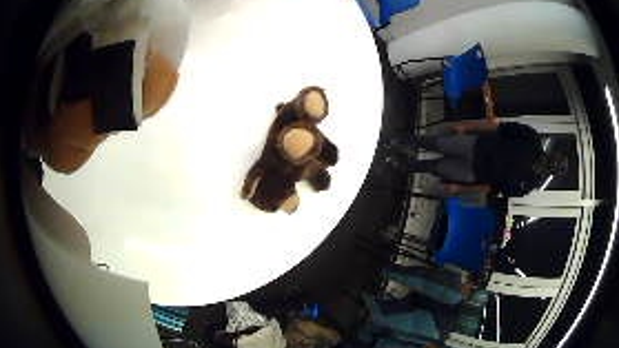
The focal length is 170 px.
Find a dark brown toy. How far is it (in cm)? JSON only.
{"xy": [298, 154], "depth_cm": 18.8}
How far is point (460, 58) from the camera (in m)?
0.982
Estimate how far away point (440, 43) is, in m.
1.287
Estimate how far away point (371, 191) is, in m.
1.685
